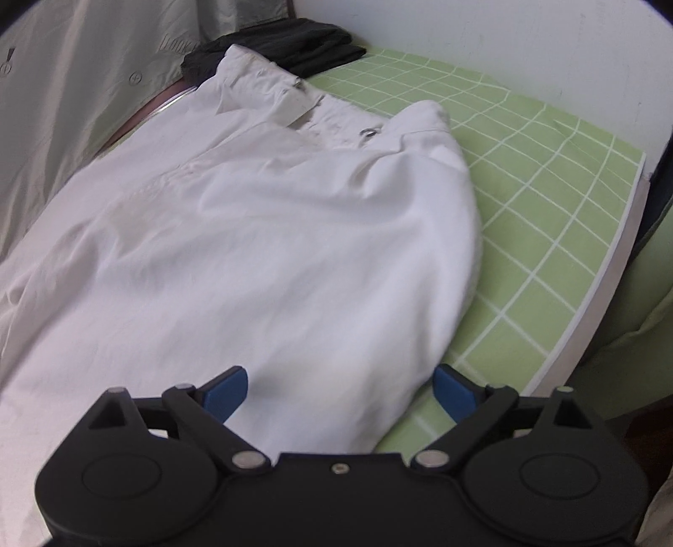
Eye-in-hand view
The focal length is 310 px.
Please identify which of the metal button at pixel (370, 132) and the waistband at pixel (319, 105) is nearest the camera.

Going with the metal button.

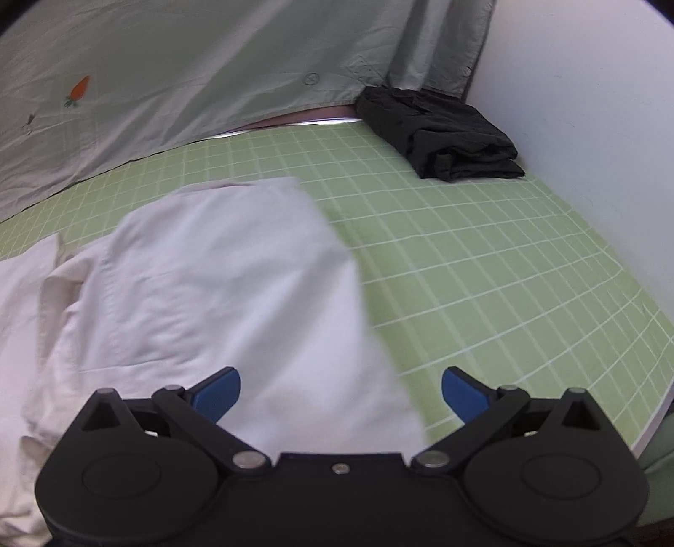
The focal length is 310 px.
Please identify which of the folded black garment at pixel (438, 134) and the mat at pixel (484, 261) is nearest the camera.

Going with the mat.

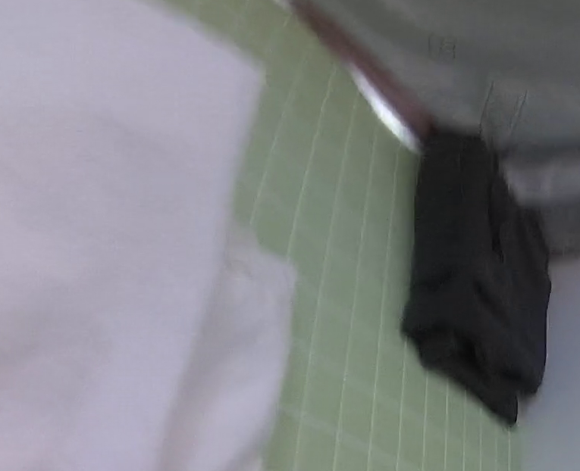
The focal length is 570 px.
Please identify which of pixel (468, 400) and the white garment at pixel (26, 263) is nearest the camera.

Going with the white garment at pixel (26, 263).

